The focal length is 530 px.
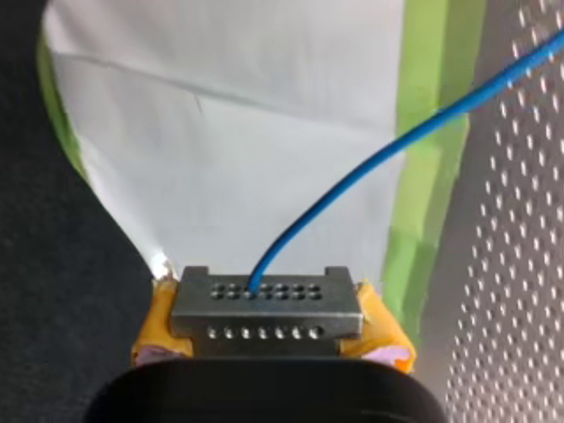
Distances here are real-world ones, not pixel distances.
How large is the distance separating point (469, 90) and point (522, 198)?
3.39 inches

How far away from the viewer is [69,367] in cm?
57.7

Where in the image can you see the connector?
(267, 300)

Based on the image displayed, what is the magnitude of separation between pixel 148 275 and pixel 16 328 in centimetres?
17.7

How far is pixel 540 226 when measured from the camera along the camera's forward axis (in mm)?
388

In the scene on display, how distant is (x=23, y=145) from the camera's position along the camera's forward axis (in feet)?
1.89

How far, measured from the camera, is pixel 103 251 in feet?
2.09

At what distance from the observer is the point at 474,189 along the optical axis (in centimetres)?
39.8

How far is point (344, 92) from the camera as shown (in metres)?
0.41

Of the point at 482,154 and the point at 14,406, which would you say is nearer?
the point at 482,154

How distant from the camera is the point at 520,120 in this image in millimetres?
360

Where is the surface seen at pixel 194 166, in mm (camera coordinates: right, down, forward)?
(-89, -46, 539)

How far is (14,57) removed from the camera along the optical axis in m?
0.53

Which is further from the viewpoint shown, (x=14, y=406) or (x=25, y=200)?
(x=25, y=200)

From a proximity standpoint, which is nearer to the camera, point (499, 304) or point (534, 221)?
point (534, 221)

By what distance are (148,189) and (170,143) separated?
8.6 centimetres

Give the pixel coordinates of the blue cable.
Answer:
[411, 133]

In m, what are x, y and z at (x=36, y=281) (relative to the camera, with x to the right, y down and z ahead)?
(-0.268, 0.076, 0.568)

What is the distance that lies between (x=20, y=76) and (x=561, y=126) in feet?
1.65
